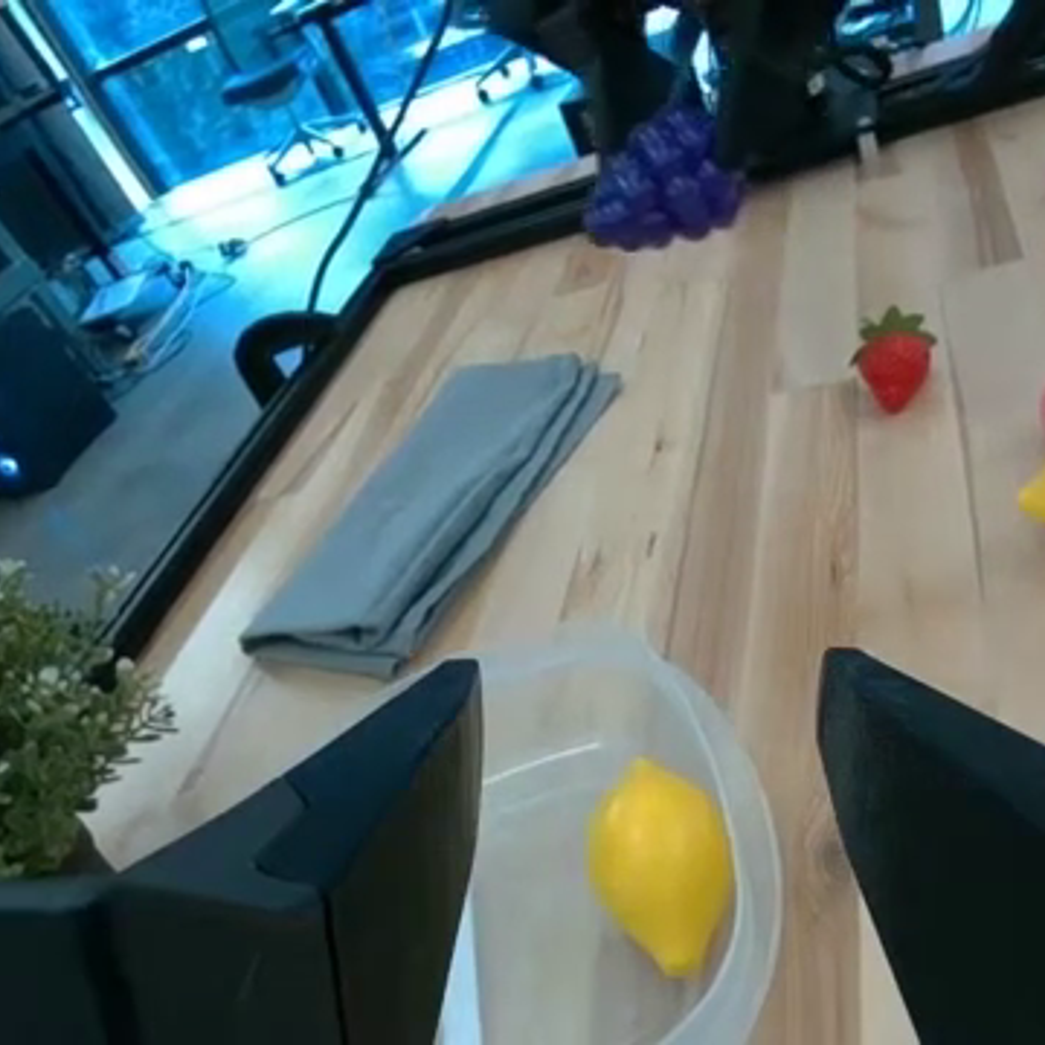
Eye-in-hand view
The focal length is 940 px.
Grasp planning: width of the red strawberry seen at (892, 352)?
Around 3.6 cm, I'd say.
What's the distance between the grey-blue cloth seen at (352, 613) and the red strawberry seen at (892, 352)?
Straight line: 28.0 cm.
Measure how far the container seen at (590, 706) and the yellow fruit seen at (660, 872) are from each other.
Somewhere around 12.0 cm.
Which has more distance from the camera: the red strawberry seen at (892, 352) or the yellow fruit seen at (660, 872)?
I'd go with the red strawberry.
